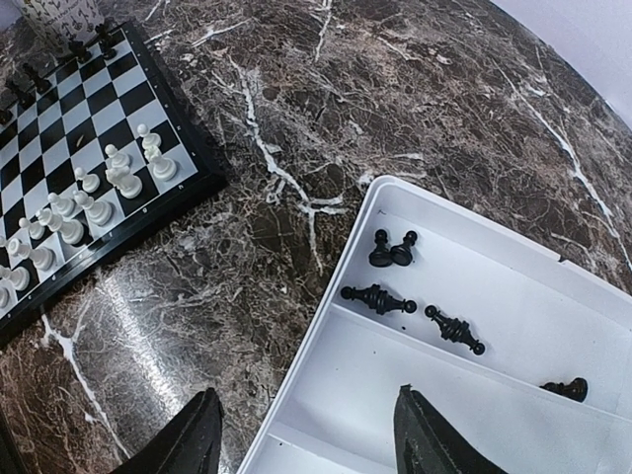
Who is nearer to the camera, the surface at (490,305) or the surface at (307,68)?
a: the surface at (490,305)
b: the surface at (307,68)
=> a: the surface at (490,305)
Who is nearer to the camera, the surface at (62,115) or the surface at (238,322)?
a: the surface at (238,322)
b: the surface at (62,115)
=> a: the surface at (238,322)
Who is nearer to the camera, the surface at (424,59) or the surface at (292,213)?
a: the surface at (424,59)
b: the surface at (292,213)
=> b: the surface at (292,213)
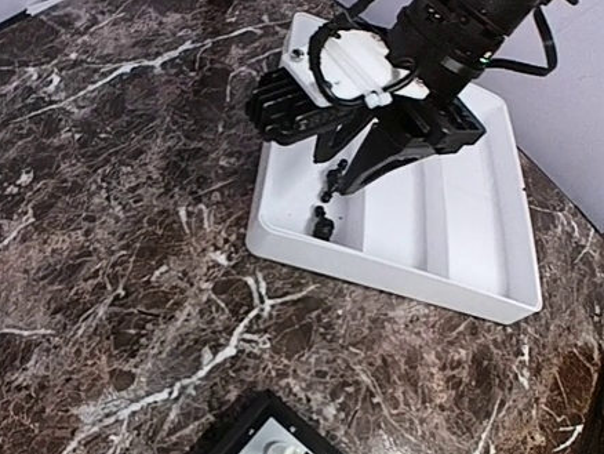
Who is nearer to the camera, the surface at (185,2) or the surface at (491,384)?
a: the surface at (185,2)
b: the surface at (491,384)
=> b: the surface at (491,384)
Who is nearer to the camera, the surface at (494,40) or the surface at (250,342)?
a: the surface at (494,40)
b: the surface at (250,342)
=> a: the surface at (494,40)
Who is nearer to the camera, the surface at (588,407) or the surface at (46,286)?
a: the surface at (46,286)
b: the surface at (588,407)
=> a: the surface at (46,286)
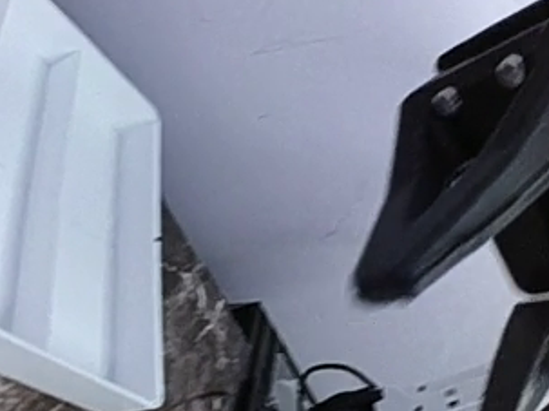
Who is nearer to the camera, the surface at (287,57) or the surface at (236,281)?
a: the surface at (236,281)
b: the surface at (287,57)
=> b: the surface at (287,57)
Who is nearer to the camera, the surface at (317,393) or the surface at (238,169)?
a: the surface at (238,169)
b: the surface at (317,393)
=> a: the surface at (238,169)
